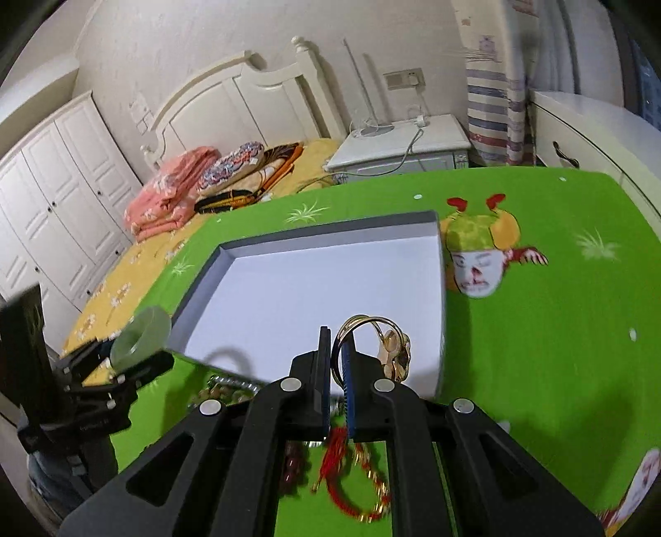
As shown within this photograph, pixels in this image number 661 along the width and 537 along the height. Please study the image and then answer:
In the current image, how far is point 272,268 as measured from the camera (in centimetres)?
30.2

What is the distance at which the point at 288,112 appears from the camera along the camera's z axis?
1093mm

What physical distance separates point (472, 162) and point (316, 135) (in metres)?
0.773

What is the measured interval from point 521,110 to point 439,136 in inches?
14.66

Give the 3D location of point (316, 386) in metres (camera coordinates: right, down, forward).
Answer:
(-0.005, 0.037, 0.078)

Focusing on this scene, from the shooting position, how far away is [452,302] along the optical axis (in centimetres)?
18.9

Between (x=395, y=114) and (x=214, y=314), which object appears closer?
(x=214, y=314)

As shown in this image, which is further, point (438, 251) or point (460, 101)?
point (460, 101)

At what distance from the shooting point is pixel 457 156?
0.720 m

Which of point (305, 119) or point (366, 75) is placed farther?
point (305, 119)

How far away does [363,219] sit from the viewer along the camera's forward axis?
25.2cm

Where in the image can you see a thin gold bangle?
(374, 326)

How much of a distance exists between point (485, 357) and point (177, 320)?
32.2cm

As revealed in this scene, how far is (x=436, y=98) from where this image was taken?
879 mm

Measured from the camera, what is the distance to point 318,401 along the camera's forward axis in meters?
0.071

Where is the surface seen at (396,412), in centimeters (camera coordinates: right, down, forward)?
(1.8, 3.9, 6.1)

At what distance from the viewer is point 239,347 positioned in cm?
23.7

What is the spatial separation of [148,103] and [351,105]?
1502 mm

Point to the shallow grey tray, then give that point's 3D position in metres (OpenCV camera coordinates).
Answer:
(198, 281), at (-0.178, 0.010, 0.308)
